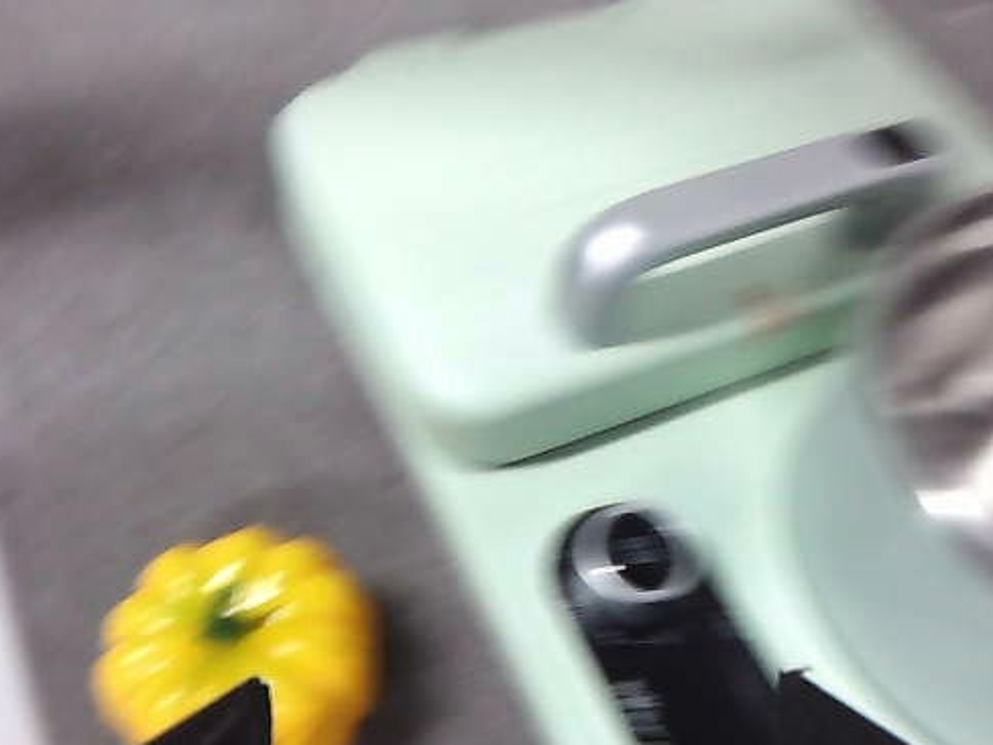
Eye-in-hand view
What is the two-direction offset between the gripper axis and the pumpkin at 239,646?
3.3 in to the left / 2.7 in down

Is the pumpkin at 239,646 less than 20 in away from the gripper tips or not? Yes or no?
Yes

